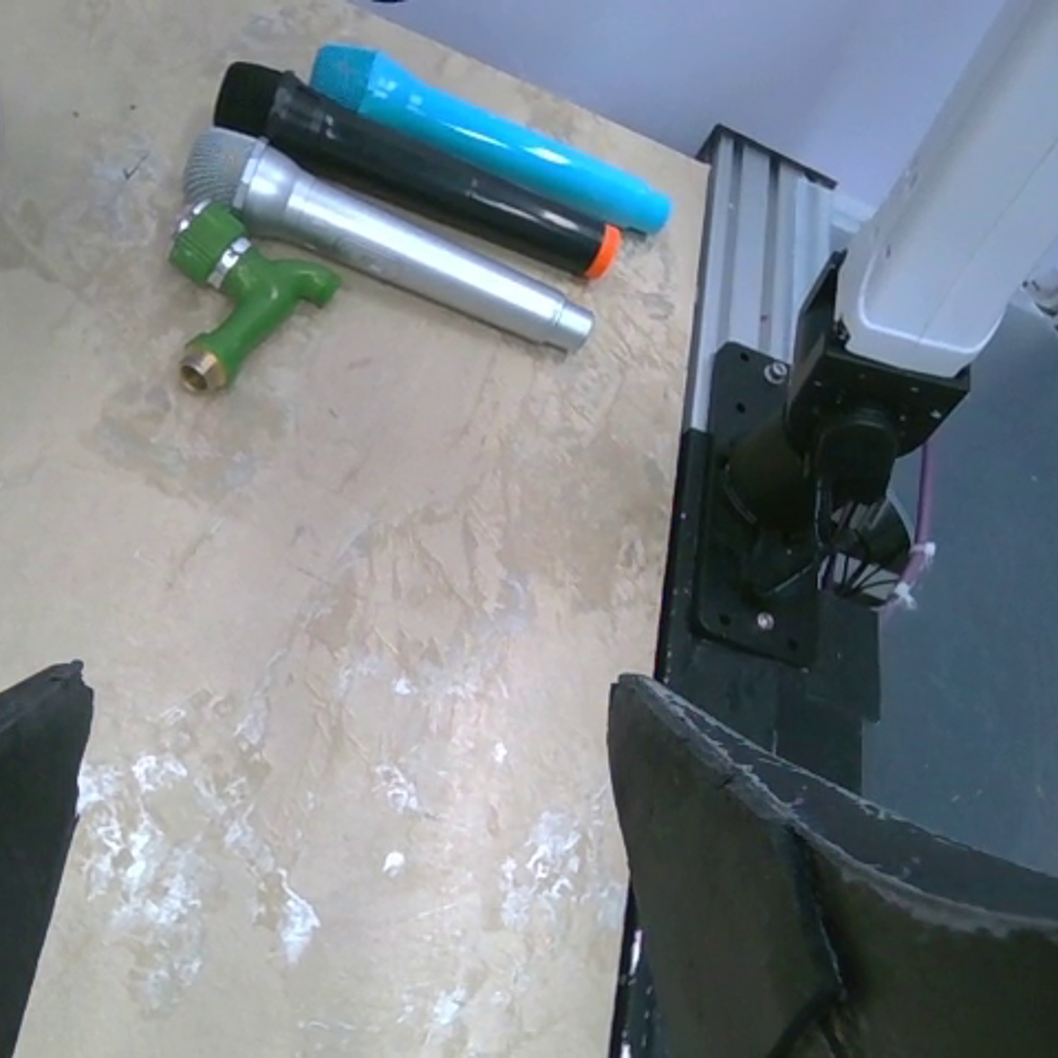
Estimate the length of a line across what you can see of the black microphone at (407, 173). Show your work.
True span ≈ 24.1 cm
Endpoints: (221, 85), (605, 268)
Apparent span = √((605 − 221)² + (268 − 85)²) = 425 px
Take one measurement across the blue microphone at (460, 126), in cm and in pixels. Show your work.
True span ≈ 23.4 cm
Endpoints: (316, 57), (662, 224)
Apparent span = √((662 − 316)² + (224 − 57)²) = 384 px
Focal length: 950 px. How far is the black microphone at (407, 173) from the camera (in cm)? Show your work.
Distance = focal length × true span ÷ apparent span = 950 × 24.1 ÷ 425 = 53.9 cm
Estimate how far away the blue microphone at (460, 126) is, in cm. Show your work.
Distance = focal length × true span ÷ apparent span = 950 × 23.4 ÷ 384 = 57.9 cm
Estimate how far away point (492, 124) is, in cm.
56.5
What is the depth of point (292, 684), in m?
0.418
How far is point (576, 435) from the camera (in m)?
0.527
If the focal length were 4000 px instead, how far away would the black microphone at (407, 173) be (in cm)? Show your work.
Distance = focal length × true span ÷ apparent span = 4000 × 24.1 ÷ 425 = 226.8 cm
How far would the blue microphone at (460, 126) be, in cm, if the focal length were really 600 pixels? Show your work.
Distance = focal length × true span ÷ apparent span = 600 × 23.4 ÷ 384 = 36.6 cm
